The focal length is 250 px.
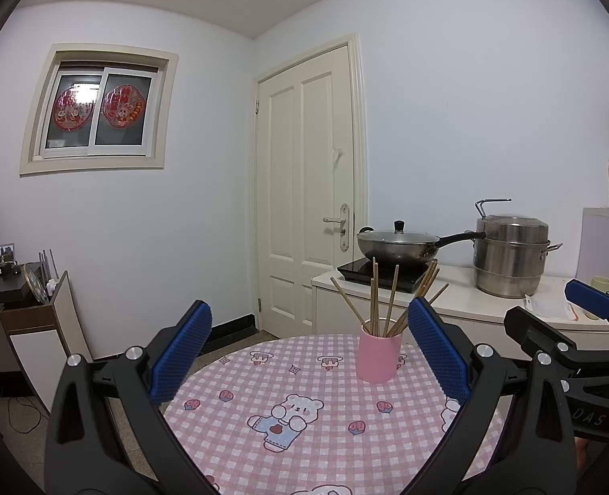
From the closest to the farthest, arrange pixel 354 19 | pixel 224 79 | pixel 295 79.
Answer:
1. pixel 354 19
2. pixel 295 79
3. pixel 224 79

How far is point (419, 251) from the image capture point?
73.3 cm

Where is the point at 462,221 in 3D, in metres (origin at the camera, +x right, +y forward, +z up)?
(0.673, 0.899, 0.099)

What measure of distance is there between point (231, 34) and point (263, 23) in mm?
289

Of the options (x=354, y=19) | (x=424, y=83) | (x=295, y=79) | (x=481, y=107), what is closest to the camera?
(x=481, y=107)

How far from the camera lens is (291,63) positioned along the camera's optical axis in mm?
1374

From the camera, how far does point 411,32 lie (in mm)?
825

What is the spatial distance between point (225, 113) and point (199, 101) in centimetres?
23.4

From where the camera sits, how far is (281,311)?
1779mm

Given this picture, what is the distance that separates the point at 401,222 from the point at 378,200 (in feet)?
1.08

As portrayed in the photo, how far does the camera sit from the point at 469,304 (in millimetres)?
561

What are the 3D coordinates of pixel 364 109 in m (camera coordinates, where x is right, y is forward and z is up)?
(0.309, 1.114, 0.712)

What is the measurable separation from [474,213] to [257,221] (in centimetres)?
143.4

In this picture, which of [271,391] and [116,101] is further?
[116,101]

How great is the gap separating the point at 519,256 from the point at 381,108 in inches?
36.78

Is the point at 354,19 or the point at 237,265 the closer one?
the point at 354,19

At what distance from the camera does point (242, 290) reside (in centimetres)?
191.0

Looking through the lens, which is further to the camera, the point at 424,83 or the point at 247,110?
the point at 247,110

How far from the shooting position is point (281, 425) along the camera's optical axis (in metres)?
0.31

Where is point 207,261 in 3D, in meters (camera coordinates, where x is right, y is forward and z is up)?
(-0.686, 1.668, -0.103)

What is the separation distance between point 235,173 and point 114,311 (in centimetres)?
130.5

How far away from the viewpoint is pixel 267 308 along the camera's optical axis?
73.94 inches

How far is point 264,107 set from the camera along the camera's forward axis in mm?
1612
